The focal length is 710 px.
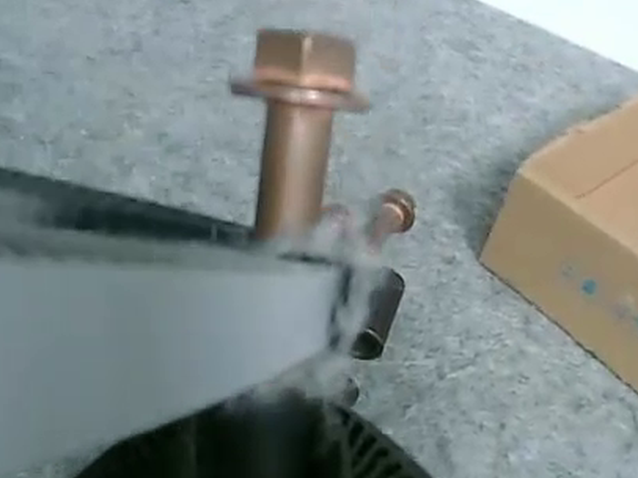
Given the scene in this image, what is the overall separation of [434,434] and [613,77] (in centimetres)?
28.4

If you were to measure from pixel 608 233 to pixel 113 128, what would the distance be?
215 millimetres

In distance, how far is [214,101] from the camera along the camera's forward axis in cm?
35.3

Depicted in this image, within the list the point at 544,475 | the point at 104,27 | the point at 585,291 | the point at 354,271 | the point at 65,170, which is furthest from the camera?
the point at 104,27

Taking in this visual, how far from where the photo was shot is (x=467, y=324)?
27.1 centimetres

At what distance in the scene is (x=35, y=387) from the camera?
6.1 cm

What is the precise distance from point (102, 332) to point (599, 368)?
238 mm

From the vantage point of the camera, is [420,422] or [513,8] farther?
[513,8]

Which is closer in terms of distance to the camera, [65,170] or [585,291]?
[585,291]

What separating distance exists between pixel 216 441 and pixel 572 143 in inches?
8.78

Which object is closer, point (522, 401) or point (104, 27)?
point (522, 401)

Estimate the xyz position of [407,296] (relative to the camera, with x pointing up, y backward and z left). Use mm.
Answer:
(-23, -278, -35)

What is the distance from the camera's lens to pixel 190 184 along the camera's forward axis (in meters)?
0.307

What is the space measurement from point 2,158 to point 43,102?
44mm

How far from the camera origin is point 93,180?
11.83 inches

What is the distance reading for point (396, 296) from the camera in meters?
0.262

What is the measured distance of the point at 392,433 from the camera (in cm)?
23.1

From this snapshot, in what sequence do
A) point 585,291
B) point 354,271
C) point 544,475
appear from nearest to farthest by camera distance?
point 354,271
point 544,475
point 585,291

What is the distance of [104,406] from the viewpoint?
68 mm

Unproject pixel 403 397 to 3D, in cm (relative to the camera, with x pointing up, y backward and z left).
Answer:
(-5.4, -24.2, -2.9)

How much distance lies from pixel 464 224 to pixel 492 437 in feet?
0.353

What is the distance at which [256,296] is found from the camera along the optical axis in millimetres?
82

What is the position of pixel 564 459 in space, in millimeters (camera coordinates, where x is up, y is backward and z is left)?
(-73, -233, -81)
